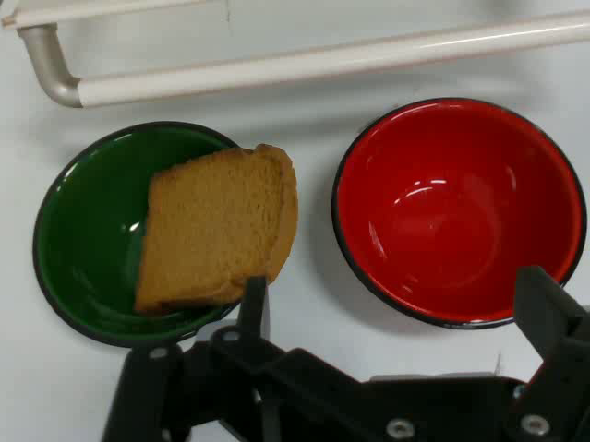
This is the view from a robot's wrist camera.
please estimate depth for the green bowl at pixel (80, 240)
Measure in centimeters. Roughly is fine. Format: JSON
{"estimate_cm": 38}

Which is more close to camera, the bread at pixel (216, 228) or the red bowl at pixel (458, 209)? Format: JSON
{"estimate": "bread"}

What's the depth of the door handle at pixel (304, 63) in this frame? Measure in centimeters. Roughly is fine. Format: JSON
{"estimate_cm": 32}

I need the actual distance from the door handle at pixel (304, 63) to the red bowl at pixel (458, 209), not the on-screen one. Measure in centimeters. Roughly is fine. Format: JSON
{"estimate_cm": 16}

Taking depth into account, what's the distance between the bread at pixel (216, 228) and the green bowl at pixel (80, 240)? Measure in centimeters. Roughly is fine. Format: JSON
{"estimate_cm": 11}

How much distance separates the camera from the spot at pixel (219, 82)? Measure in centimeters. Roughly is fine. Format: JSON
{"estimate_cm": 32}

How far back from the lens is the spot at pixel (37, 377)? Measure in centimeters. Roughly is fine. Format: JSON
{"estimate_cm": 37}

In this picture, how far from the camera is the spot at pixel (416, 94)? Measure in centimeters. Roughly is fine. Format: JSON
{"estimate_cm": 44}

